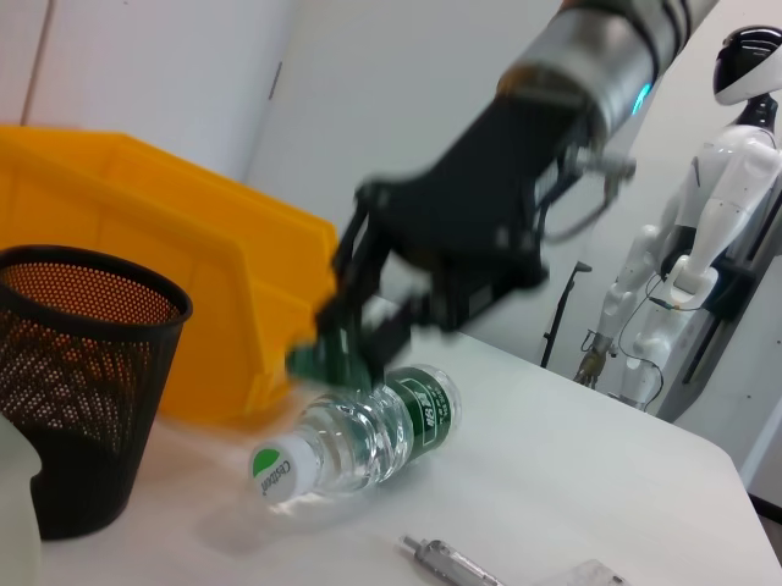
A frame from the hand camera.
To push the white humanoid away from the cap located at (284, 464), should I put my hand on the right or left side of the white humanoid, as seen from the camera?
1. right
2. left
2.

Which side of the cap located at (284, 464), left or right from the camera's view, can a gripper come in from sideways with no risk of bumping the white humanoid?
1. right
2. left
2.

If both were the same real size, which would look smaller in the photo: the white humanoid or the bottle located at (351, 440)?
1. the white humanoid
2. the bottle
1.

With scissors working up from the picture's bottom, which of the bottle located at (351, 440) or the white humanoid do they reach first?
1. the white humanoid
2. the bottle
2.

